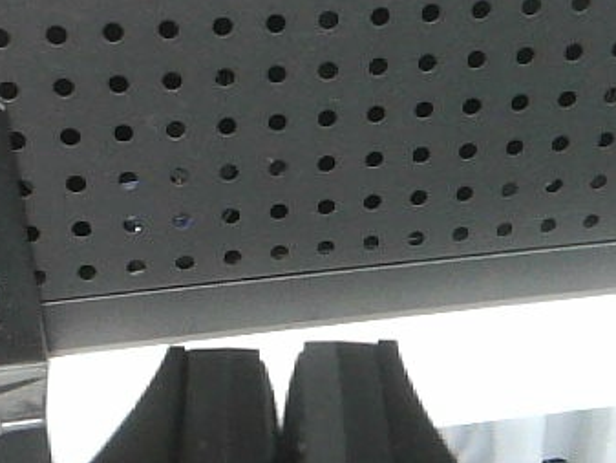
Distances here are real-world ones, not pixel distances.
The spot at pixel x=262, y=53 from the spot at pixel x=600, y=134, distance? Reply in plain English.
Best guess: 12.0 centimeters.
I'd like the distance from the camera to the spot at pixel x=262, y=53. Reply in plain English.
The camera is 27.0 centimeters from the spot at pixel x=262, y=53.
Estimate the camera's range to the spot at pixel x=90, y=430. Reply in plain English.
Approximately 29.1 centimeters.
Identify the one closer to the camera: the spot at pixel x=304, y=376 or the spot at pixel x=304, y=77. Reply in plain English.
The spot at pixel x=304, y=376 is nearer.
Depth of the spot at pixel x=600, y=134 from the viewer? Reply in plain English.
It's roughly 30.6 centimeters from the lens.
